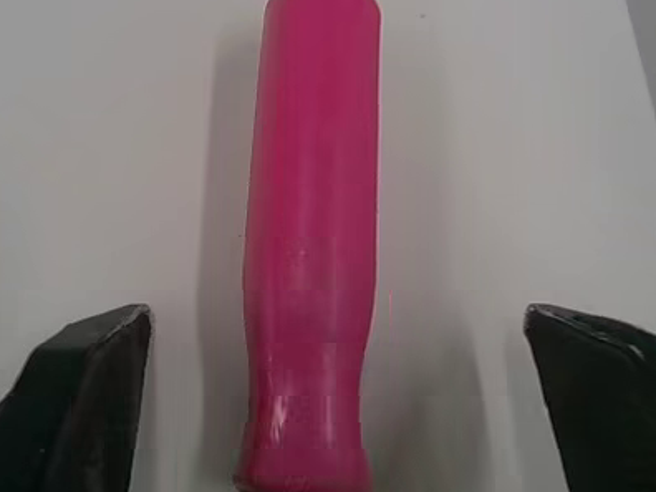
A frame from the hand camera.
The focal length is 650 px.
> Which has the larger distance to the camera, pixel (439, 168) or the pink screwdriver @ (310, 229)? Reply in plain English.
Probably pixel (439, 168).
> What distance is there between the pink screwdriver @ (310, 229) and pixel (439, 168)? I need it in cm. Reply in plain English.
They're about 4.1 centimetres apart.
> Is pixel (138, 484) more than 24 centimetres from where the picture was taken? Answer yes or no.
no
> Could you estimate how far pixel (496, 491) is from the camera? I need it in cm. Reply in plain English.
About 10.6 centimetres.
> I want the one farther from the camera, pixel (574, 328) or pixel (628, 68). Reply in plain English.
Pixel (628, 68) sits farther back.
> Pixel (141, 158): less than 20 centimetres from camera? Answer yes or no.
yes
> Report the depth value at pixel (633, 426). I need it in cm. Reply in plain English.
Maybe 7.3 centimetres.
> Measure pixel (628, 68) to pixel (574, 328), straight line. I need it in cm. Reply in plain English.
They're about 8.2 centimetres apart.
